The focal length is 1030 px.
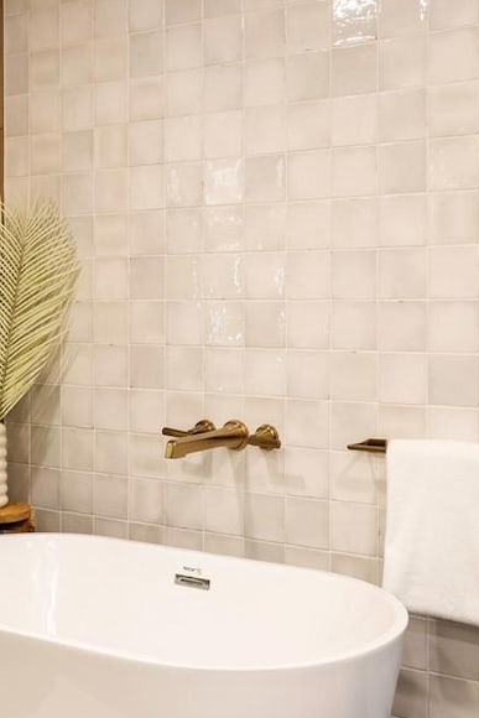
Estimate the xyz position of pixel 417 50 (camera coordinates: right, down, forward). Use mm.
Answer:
(468, -813, 2775)

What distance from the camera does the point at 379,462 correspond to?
9.40 feet

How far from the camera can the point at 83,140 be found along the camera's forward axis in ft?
11.0

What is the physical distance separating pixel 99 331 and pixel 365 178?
1.02 meters

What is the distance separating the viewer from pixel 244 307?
3.06 meters

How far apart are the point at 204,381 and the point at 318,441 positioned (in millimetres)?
417

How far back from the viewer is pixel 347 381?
2.90 meters

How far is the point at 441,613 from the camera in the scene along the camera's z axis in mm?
2619

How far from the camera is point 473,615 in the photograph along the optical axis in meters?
2.58

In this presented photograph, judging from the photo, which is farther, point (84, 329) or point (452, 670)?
point (84, 329)

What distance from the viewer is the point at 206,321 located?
3134mm

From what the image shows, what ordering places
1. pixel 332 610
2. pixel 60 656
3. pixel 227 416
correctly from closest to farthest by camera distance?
pixel 60 656 < pixel 332 610 < pixel 227 416

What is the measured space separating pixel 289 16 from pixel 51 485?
1.67m

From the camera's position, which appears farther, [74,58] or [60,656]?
[74,58]

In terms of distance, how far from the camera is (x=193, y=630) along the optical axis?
2.88m

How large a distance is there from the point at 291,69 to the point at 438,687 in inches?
68.9

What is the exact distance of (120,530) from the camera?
331cm

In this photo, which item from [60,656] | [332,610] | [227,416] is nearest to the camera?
[60,656]

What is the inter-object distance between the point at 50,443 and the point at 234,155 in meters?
1.15

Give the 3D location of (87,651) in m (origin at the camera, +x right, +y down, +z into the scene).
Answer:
(-0.32, 0.61, 2.13)

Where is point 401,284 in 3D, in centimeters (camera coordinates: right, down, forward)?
(43, -20, 281)

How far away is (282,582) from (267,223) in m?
1.03
